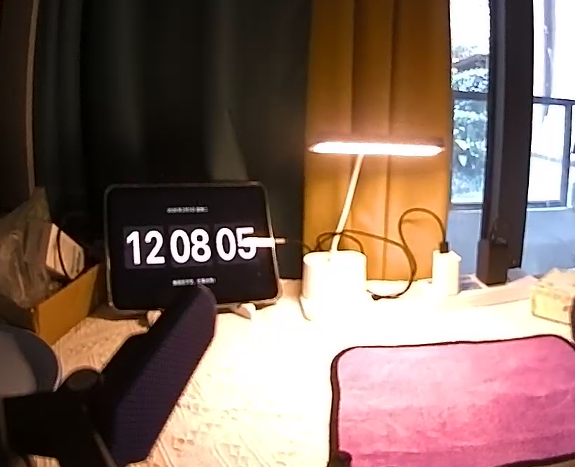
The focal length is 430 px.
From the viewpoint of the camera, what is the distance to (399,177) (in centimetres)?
63.5

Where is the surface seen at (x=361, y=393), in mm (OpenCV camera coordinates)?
(70, 169, 424)

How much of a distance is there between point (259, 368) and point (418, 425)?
193 millimetres

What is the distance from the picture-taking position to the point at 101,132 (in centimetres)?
65.2

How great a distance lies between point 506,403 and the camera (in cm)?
37.0

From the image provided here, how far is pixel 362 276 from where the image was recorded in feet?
2.058

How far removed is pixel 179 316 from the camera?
0.102m

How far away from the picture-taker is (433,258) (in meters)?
0.618

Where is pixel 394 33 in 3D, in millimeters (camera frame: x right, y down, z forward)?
(147, -289, 555)

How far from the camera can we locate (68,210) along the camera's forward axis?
2.186 feet

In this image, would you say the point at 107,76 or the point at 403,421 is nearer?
the point at 403,421

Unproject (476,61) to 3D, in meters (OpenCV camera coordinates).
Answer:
(0.368, -0.340, 0.737)

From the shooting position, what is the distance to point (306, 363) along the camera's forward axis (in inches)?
19.32

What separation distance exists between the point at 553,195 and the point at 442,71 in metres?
2.173

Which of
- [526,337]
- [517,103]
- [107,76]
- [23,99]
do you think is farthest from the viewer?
[517,103]

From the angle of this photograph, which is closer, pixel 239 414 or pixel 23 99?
pixel 239 414

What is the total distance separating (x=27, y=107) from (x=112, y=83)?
14.9 cm

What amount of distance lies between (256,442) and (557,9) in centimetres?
267.9

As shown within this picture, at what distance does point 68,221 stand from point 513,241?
81.8cm

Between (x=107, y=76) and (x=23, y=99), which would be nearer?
(x=23, y=99)

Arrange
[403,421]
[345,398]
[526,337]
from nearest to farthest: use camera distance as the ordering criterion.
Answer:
[403,421], [345,398], [526,337]

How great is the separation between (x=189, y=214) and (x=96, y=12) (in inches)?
14.15

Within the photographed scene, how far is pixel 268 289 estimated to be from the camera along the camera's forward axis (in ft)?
2.068
